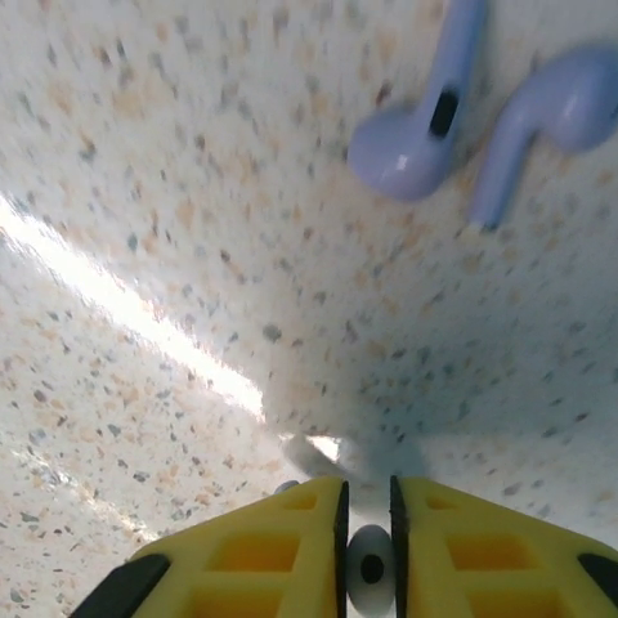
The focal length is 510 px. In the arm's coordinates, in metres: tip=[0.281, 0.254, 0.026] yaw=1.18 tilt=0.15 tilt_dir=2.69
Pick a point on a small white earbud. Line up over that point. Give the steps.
Small white earbud: at (370, 571)
Spot straight below the gripper: (369, 501)
Offset right in the image ~ 0.000 m
Offset up in the image ~ -0.007 m
Image right, in the arm's axes = (cos(yaw), sin(yaw)) = (cos(1.18), sin(1.18)) = (0.381, 0.925)
Image up, in the arm's axes = (-sin(yaw), cos(yaw)) = (-0.925, 0.381)
Move = offset right * image right + offset up * image up = 0.000 * (0.381, 0.925) + (-0.007) * (-0.925, 0.381) = (0.006, -0.003) m
Target = tip + move = (0.281, 0.254) + (0.006, -0.003) = (0.287, 0.251) m
Distance to move = sqrt(0.006**2 + (-0.003)**2) = 0.007 m
Already lined up (within 0.02 m)? 0.007 < 0.02, so yes
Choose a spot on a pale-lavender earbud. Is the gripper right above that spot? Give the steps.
Pale-lavender earbud: at (419, 129)
Spot straight below the gripper: (369, 501)
Offset right in the image ~ 0.008 m
Offset up in the image ~ 0.065 m
Image right, in the arm's axes = (cos(yaw), sin(yaw)) = (cos(1.18), sin(1.18)) = (0.381, 0.925)
Image up, in the arm's axes = (-sin(yaw), cos(yaw)) = (-0.925, 0.381)
Move = offset right * image right + offset up * image up = 0.008 * (0.381, 0.925) + 0.065 * (-0.925, 0.381) = (-0.057, 0.032) m
Target = tip + move = (0.281, 0.254) + (-0.057, 0.032) = (0.224, 0.286) m
Distance to move = sqrt((-0.057)**2 + 0.032**2) = 0.065 m
Lined up (within 0.02 m)? 0.065 >= 0.02, so no
